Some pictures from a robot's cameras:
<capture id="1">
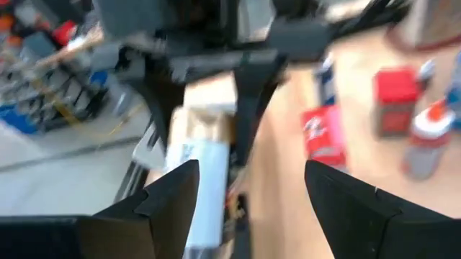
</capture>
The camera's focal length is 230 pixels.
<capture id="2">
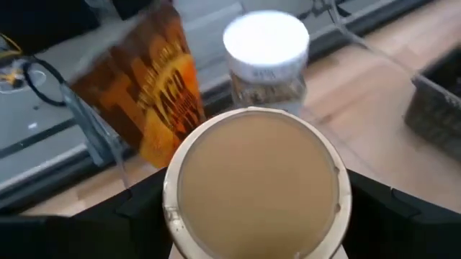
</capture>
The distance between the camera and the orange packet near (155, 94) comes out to 130 millimeters.
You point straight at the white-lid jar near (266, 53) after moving 7 millimeters to the right and 52 millimeters up.
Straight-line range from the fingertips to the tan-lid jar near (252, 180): 36 millimeters.
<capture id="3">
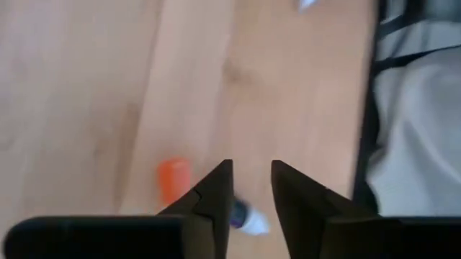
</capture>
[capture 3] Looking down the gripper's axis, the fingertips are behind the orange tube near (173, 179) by 29 millimeters.
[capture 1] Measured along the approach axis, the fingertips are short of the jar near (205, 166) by 45 millimeters.
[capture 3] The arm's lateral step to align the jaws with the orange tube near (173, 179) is 47 millimeters to the left.
